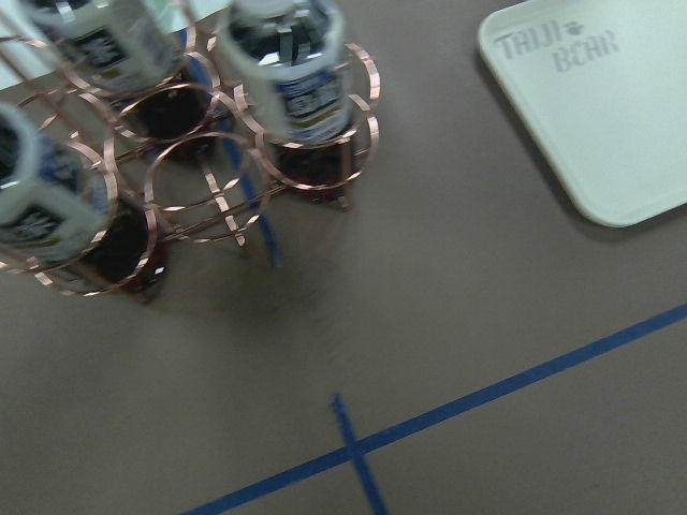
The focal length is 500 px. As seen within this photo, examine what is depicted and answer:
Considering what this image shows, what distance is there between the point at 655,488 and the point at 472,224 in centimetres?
23.6

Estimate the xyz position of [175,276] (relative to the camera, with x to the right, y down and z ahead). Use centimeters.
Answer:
(-14.1, 1.3, 41.7)

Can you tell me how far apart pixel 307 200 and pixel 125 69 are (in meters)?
0.158

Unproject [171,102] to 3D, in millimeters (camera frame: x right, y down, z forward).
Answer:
(-132, -121, 381)

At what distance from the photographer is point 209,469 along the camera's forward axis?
0.406 metres

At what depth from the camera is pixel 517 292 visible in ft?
1.256

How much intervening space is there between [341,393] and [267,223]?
14.9 centimetres

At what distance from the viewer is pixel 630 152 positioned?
0.378 m

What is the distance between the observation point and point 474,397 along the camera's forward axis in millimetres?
383

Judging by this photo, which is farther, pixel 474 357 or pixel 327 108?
pixel 474 357

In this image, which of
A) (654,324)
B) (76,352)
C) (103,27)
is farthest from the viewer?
(76,352)

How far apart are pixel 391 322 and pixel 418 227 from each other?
7.7cm

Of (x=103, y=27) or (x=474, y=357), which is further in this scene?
(x=474, y=357)

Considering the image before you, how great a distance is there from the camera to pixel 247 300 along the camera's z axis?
0.408 meters

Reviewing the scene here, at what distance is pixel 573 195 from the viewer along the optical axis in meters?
0.381

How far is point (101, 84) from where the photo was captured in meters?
0.342

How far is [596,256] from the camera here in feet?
1.237

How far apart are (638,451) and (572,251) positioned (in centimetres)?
15.5

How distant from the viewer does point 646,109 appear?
37.9cm

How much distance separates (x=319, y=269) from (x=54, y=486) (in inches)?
11.54

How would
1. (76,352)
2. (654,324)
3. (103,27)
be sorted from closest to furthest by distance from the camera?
1. (103,27)
2. (654,324)
3. (76,352)

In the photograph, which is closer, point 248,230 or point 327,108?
point 327,108

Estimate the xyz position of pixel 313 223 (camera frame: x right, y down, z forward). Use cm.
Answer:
(-2.4, -3.0, 40.4)
